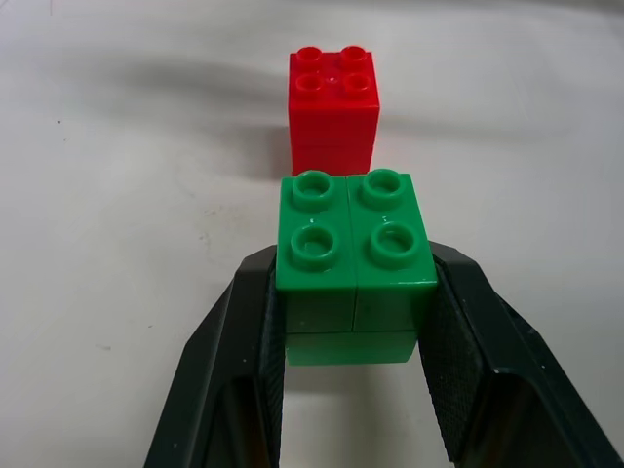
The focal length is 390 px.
What's the depth of pixel [349, 112] in this frame, in cm? Tell me briefly. Along the camera's viewing axis, pixel [349, 112] is 11.9 centimetres out.
Please determine how far apart the green cube near [353, 254] and pixel [349, 112] are. Give it in cm. Tell me briefly. The distance from the green cube near [353, 254] to pixel [349, 112] is 5.8 centimetres.
Depth estimate for the green cube near [353, 254], please. Give it in cm. Tell me briefly. The distance between the lens and the green cube near [353, 254] is 7.9 centimetres.
distance from camera to pixel [290, 306], in cm? Tell me briefly. The z-distance from the camera to pixel [290, 306] is 8.0 centimetres.
Of pixel [218, 334] and pixel [178, 278], which sits deeper in the scene? Tell me briefly. Between pixel [218, 334] and pixel [178, 278], the one lying at greater depth is pixel [178, 278].
what is the distance from camera to pixel [173, 222] minus the distance to pixel [349, 317]
Give it in cm. Tell me briefly. Subtracting the depth of pixel [349, 317] from that of pixel [173, 222] gives 7.0 centimetres.
